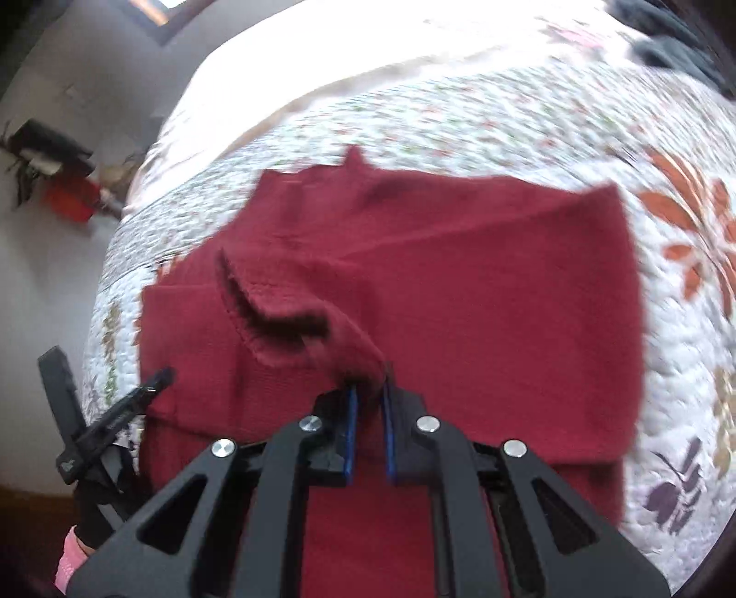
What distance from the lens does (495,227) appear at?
171 millimetres

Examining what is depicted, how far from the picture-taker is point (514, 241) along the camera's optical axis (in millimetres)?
164

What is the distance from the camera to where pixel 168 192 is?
0.416 metres

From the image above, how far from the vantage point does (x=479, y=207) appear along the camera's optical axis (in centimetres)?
17.9

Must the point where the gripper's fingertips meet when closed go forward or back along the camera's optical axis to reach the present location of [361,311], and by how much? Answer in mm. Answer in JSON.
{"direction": "forward", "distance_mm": 49}

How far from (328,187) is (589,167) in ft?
0.738

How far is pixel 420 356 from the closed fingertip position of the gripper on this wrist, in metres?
0.046

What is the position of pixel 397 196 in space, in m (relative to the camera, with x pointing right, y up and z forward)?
(0.021, 0.079, 0.201)

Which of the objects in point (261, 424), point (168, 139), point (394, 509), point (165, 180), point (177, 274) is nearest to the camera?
point (394, 509)

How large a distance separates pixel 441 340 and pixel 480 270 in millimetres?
50

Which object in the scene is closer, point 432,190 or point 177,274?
point 432,190

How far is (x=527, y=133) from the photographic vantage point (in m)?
0.188

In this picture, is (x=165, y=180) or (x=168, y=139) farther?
(x=168, y=139)

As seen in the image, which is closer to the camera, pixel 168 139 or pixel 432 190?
pixel 432 190

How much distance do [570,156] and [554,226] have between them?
8.0cm

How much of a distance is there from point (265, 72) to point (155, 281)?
1.576 feet

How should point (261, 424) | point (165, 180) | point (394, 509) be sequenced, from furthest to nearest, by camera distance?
point (165, 180) → point (261, 424) → point (394, 509)

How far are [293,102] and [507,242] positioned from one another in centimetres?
34.9

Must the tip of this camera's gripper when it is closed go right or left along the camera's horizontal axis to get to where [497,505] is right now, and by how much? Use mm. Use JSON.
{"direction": "right", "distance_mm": 31}

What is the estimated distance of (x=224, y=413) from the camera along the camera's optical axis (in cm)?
20.3

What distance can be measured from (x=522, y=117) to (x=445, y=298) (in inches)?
7.68

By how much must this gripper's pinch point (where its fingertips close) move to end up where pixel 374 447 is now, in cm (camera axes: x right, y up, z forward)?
(0.2, -4.7, 1.7)

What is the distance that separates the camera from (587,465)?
0.105 m

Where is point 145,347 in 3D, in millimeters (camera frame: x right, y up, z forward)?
(-285, -58, 274)

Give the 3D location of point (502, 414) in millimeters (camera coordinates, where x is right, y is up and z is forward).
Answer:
(74, -62, 136)

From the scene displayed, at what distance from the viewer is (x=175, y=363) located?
0.246 meters

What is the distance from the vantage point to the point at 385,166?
0.232 metres
